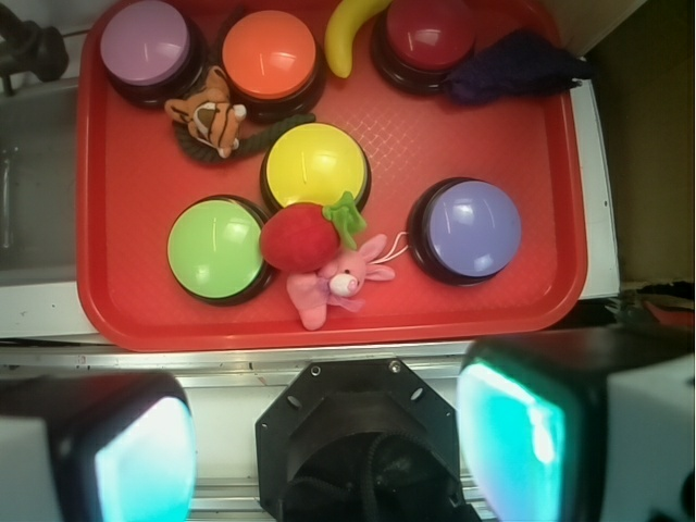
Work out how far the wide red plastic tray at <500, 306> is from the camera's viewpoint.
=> ~11.7 in
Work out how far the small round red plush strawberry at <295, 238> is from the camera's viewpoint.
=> ~9.0 in
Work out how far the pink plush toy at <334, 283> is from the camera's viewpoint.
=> ~10.1 in
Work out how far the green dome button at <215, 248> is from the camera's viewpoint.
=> ~9.9 in
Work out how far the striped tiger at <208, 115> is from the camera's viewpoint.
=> ~10.0 in
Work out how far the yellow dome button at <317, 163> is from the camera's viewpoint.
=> ~10.0 in
